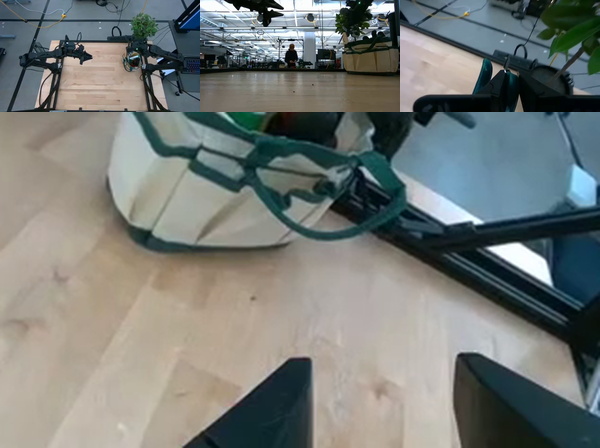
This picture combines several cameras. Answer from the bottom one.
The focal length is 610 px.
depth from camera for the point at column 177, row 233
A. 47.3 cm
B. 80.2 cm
A
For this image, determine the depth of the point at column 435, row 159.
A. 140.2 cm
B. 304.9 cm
B
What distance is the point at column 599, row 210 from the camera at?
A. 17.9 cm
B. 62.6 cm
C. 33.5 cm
B
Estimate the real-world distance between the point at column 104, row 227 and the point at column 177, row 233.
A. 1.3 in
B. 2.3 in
B
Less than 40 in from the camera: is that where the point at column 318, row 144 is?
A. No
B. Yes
B
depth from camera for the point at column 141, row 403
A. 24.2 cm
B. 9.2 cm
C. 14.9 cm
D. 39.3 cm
D
